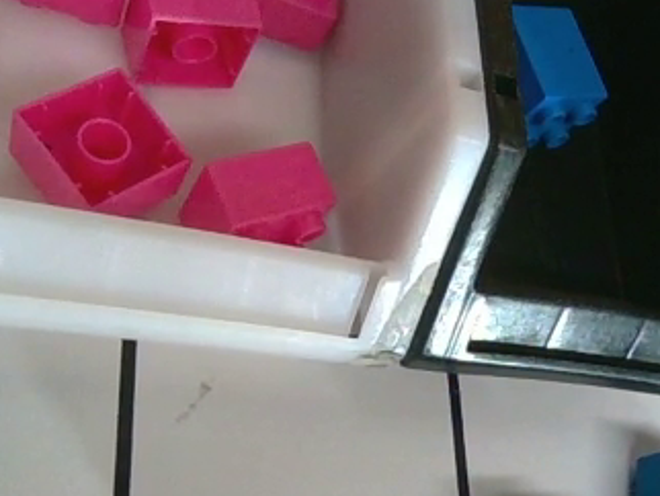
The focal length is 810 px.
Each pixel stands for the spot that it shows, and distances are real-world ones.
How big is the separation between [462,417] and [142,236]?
0.118 metres

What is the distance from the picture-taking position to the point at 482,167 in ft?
0.635

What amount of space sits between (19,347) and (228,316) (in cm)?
5.5

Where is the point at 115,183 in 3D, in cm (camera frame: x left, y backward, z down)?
(5.4, -21.6, -1.6)

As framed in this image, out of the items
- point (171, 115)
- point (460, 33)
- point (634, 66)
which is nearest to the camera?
point (460, 33)

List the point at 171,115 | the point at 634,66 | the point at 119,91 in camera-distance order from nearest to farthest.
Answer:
the point at 119,91 < the point at 171,115 < the point at 634,66

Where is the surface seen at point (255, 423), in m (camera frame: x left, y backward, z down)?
(0.020, -0.222, 0.048)

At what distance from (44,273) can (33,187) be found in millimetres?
50

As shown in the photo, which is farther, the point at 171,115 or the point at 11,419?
the point at 171,115

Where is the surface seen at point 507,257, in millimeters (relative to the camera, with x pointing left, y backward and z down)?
(-62, -279, 3)

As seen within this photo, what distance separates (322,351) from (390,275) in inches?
1.03

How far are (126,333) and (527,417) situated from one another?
13.6cm

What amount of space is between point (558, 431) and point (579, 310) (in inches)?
2.20

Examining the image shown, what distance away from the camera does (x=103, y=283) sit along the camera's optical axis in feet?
0.607

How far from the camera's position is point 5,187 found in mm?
220

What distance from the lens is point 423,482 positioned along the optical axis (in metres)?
0.234

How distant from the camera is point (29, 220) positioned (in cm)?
17.7

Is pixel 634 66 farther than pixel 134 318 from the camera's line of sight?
Yes

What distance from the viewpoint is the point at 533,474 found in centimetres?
25.0

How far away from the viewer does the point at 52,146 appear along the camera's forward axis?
0.214m

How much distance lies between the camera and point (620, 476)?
26.3 cm

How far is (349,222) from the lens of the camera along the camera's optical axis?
23.0 cm
